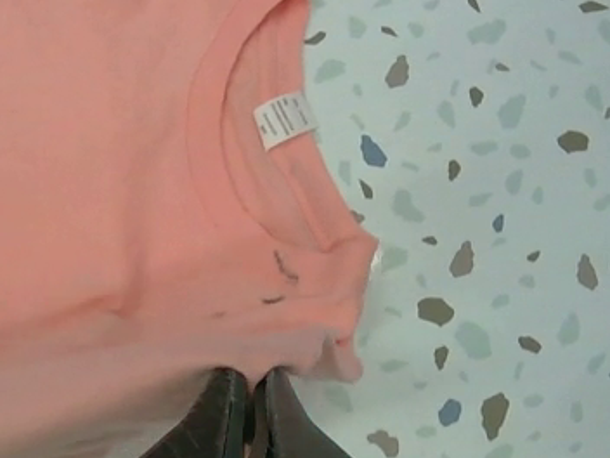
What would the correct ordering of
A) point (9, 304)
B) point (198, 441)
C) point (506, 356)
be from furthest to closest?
point (506, 356) > point (9, 304) > point (198, 441)

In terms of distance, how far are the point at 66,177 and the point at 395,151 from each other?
192 millimetres

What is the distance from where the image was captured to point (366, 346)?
38.4 centimetres

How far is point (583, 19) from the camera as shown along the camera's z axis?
449 millimetres

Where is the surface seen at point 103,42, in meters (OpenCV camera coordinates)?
(-0.120, -0.110, 0.408)

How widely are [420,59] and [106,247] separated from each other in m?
0.218

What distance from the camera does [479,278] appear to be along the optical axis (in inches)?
15.81

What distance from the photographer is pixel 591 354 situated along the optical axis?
0.399 meters

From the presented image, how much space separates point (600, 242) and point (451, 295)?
0.097 m

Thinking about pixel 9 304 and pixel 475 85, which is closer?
pixel 9 304

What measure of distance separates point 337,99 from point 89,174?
0.152m

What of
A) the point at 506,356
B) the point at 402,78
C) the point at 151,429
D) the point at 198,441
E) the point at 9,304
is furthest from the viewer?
the point at 402,78

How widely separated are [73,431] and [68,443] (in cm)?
1.4

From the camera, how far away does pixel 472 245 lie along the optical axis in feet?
1.331

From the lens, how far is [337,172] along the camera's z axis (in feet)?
1.334

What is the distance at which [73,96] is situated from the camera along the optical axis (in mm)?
398

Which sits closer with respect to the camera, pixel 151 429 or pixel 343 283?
pixel 151 429

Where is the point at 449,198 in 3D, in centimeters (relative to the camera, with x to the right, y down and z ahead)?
(8.4, -1.7, 41.1)

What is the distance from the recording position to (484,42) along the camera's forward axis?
437 millimetres

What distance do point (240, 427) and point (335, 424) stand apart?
281 mm

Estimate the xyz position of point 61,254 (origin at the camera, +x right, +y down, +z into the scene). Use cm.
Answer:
(-13.7, 1.4, 37.5)

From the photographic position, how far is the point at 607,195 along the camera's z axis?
1.389ft

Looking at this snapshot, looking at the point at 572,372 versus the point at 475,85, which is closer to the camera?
the point at 572,372
